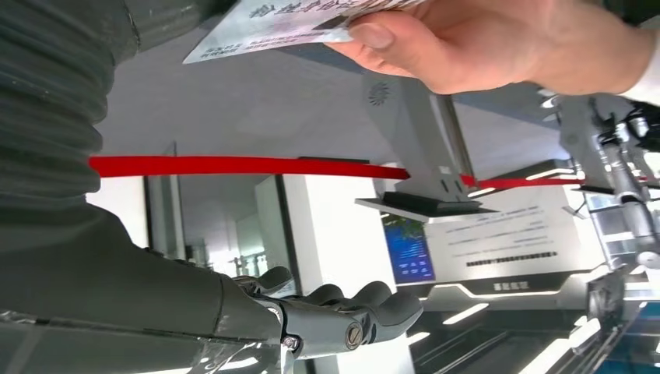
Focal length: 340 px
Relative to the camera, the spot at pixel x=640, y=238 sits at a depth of 61.1 inches.
